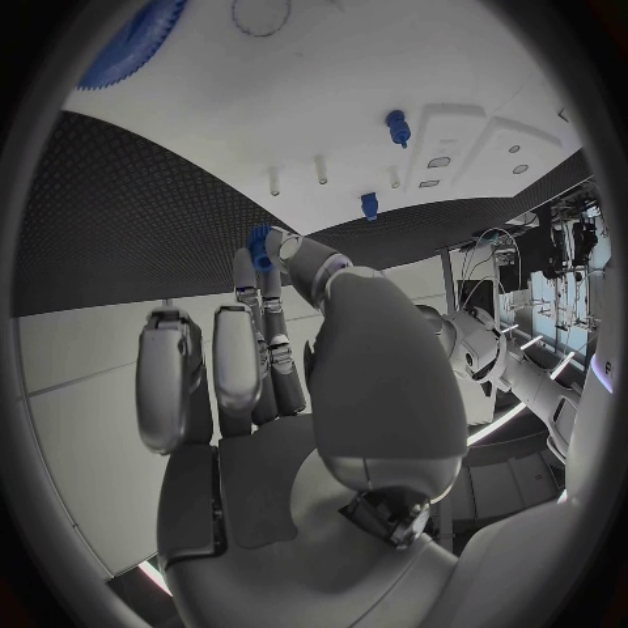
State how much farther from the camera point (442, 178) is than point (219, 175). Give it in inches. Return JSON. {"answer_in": 1.0}
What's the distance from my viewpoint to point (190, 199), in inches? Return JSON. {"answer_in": 5.4}
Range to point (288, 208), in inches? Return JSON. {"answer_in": 8.0}
